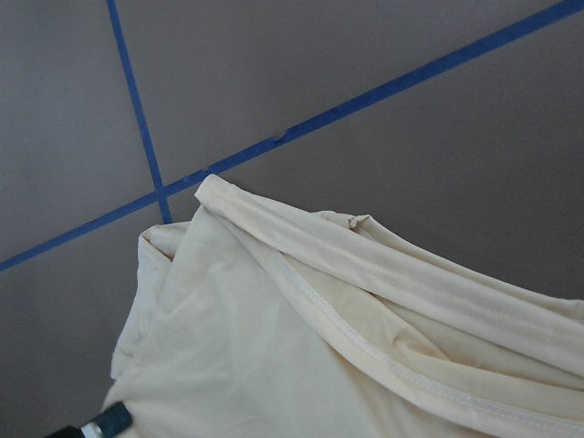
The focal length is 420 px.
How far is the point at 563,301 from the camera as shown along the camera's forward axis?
24.3 cm

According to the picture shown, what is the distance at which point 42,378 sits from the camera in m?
0.47

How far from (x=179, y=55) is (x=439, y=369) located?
0.33m

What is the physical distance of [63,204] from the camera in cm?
45.2

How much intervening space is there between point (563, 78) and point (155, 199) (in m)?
0.33

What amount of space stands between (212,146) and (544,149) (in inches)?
9.79

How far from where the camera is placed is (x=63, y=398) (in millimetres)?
450

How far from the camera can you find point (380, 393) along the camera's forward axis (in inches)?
11.23

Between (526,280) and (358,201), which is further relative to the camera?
(358,201)

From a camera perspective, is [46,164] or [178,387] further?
[46,164]

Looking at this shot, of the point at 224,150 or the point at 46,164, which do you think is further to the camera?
the point at 46,164

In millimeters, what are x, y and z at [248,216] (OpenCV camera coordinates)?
(-35, -1, 328)

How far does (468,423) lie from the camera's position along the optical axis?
0.838ft

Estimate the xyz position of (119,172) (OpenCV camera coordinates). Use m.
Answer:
(-0.171, -0.045, 0.414)

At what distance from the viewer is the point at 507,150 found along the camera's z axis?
26.9 cm

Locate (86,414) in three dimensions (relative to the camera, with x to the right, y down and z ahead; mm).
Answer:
(-213, 203, 434)

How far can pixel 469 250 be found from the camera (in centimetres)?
27.8

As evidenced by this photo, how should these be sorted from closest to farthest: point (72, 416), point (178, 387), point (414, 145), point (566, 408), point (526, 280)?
point (566, 408)
point (526, 280)
point (414, 145)
point (178, 387)
point (72, 416)

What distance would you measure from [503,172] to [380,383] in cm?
16.0

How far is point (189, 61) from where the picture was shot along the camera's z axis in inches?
14.92

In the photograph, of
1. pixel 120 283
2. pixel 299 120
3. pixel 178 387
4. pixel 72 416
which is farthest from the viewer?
pixel 72 416

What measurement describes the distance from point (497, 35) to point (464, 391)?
22.6 cm

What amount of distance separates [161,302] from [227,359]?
80 mm
